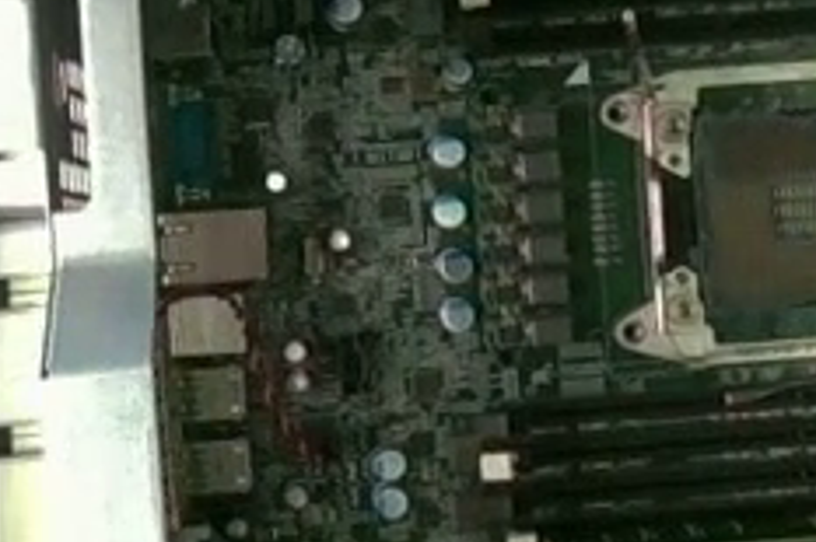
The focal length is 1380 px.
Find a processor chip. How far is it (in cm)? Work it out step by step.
Location: (810, 194)
Endpoints: (805, 112), (814, 301)
Apparent size = √((814 − 805)² + (301 − 112)²) = 189 px
Actual size ≈ 4.8 cm
Distance from the camera = focal length × actual size ÷ apparent size = 1380 × 4.8 ÷ 189 = 35.0 cm
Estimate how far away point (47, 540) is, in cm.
37.2
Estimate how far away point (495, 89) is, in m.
0.349
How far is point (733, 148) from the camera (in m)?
0.349
